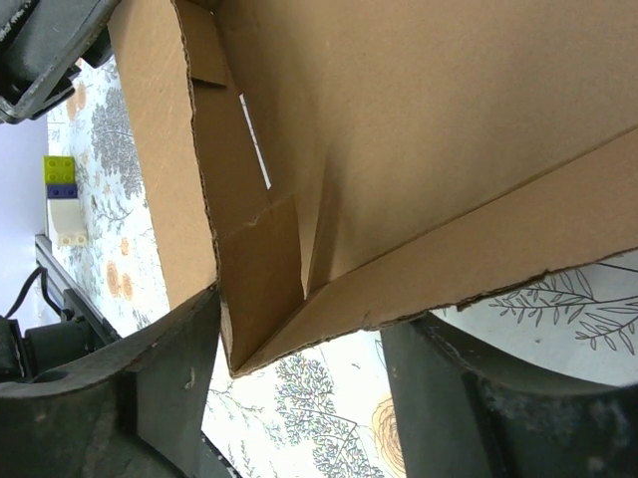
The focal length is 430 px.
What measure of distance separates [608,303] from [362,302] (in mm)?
71

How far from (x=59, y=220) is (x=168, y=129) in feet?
1.255

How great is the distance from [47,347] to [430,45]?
18.82 inches

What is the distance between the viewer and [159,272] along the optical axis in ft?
1.149

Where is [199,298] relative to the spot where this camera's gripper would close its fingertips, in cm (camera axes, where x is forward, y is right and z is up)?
(-2.0, -2.9, 0.2)

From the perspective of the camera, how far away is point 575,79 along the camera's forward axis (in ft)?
0.403

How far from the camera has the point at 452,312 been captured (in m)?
0.165

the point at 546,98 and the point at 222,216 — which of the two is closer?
the point at 546,98

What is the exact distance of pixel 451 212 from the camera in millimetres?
145

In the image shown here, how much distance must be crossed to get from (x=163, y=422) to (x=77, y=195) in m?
0.489

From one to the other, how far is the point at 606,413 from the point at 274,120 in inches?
7.07

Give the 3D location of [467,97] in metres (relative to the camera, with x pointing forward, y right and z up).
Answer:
(0.141, 0.047, 0.046)

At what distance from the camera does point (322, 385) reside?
21.9 cm

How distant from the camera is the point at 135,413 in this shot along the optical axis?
73 millimetres

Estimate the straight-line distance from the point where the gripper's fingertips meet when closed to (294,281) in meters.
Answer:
0.022

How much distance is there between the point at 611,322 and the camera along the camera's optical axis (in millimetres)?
128

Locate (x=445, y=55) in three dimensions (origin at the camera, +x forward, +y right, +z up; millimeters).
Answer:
(143, 41, 60)

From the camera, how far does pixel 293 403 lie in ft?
0.777

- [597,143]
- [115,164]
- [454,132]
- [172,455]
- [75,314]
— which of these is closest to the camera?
[172,455]

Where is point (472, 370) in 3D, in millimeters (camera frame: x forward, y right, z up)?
(76, 27, -23)

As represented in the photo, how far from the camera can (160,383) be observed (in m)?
0.087

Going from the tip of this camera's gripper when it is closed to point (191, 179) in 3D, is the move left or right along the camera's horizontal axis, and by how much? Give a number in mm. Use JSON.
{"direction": "left", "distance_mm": 42}

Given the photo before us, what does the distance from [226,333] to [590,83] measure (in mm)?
130

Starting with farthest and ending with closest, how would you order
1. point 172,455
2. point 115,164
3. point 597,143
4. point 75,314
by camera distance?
point 75,314 > point 115,164 > point 597,143 > point 172,455

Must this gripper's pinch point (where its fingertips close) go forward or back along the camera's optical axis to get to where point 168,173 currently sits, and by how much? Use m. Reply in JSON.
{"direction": "forward", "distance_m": 0.027}

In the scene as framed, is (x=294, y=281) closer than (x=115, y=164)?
Yes
